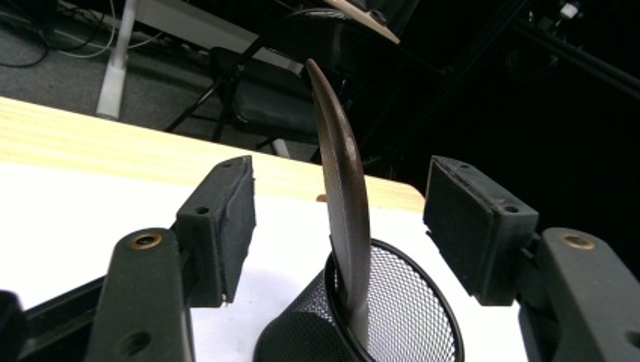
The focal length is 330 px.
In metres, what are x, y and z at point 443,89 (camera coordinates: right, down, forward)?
(0.457, -0.340, 1.213)

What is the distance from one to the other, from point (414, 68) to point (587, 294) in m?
1.24

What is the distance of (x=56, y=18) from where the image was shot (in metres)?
1.42

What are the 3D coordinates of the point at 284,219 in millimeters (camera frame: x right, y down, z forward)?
(-36, 38, 330)

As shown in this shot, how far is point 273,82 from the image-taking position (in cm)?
111.3

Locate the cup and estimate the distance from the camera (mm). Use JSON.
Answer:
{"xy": [393, 317], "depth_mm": 217}

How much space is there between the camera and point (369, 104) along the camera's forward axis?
1310mm

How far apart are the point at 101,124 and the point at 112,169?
6.7 centimetres

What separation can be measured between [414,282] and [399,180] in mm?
1242

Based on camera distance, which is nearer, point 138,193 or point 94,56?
point 138,193

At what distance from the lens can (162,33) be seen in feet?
5.28

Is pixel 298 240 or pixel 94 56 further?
pixel 94 56

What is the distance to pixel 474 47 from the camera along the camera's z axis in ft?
3.68

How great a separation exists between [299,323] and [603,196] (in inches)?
41.13

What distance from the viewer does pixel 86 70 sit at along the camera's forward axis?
1.35 m

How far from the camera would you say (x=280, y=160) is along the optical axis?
43.6 centimetres

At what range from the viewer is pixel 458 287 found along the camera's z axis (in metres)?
0.41

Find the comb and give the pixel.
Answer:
[343,181]

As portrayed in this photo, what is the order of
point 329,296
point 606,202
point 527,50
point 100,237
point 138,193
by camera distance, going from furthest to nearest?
point 527,50 > point 606,202 > point 138,193 > point 100,237 > point 329,296
